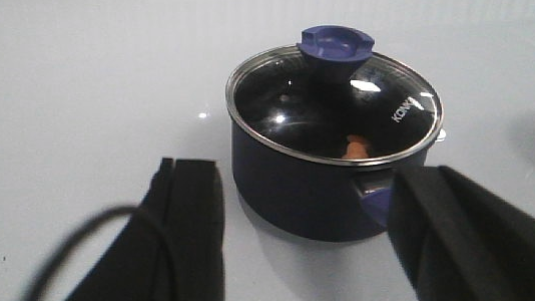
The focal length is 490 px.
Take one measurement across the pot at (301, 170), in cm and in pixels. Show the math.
Actual size ≈ 16.1 cm
Opposite edges: (266, 220), (373, 42)
Size in the image = √((373 − 266)² + (220 − 42)²) = 208 px
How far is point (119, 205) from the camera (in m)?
0.420
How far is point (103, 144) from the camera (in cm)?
49.3
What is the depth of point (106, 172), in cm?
45.8
